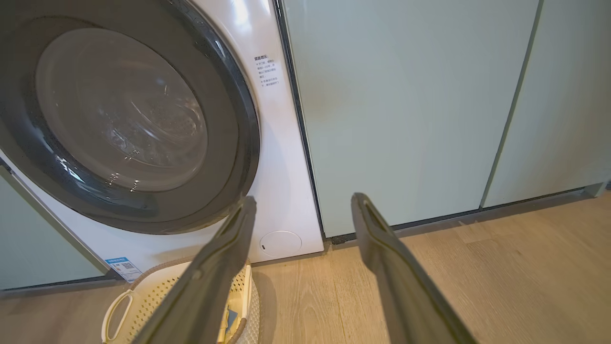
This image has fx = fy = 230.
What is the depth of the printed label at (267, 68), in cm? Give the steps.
Actual span ≈ 4.6 cm
Endpoints: (265, 55), (271, 85)
Span in the image = √((271 − 265)² + (85 − 55)²) = 31 px
Distance = focal length × actual span / span in the image = 230 × 4.6 / 31 = 34.1 cm
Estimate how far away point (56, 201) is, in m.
0.489
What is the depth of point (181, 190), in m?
0.476
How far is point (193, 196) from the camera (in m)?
0.472
